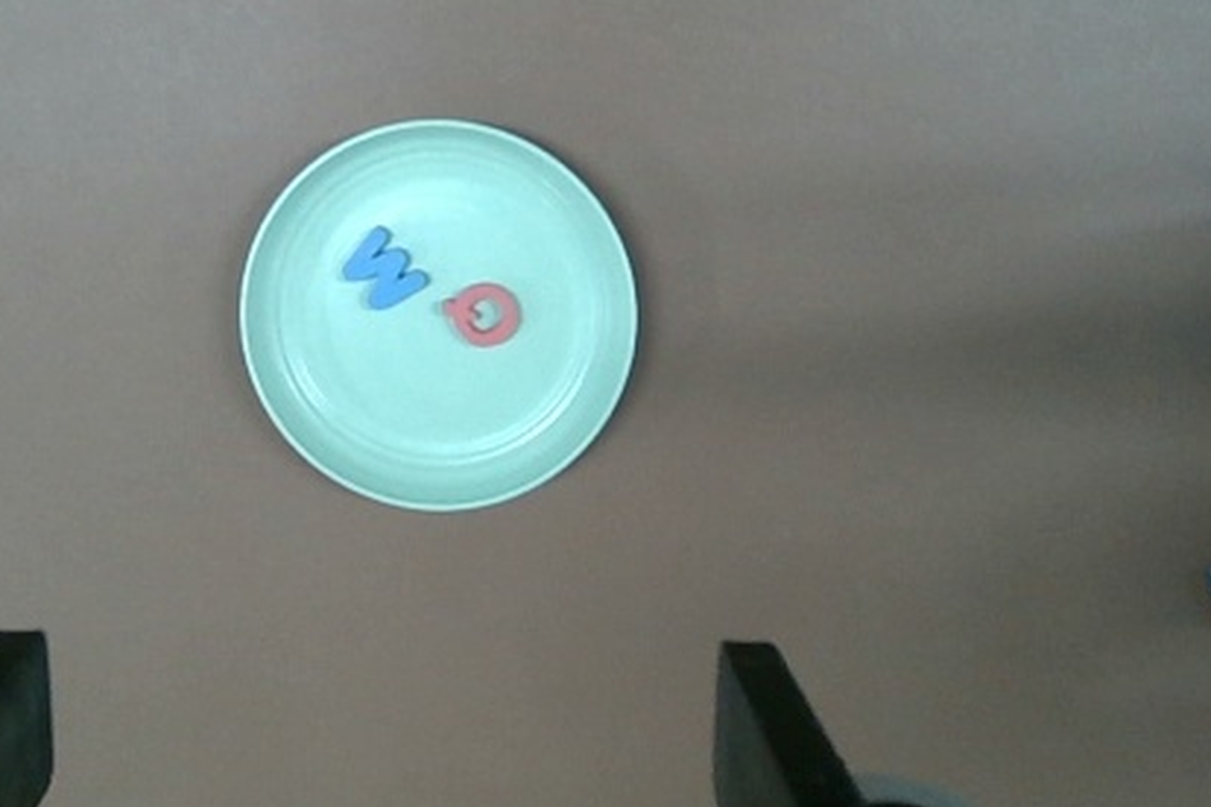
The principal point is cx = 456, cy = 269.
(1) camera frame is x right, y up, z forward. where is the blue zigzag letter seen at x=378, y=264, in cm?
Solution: (-4.0, 0.3, 58.7)
